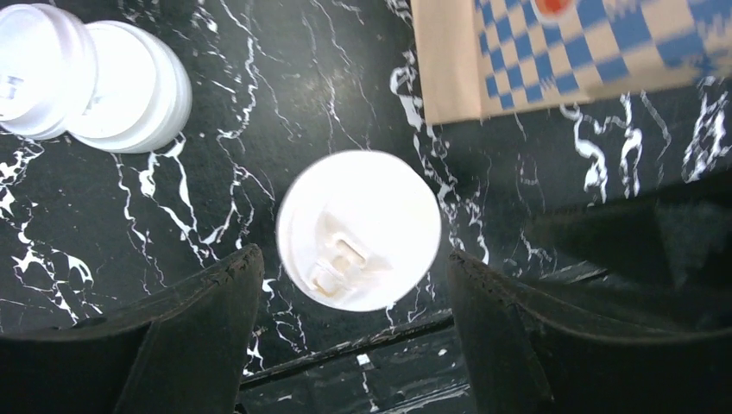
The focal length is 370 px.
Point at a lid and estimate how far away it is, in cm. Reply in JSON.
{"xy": [359, 223], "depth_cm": 20.4}
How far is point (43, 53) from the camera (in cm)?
23.3
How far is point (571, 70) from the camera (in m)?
0.144
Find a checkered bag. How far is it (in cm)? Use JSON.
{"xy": [563, 51], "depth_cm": 14.6}
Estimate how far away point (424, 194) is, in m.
0.207
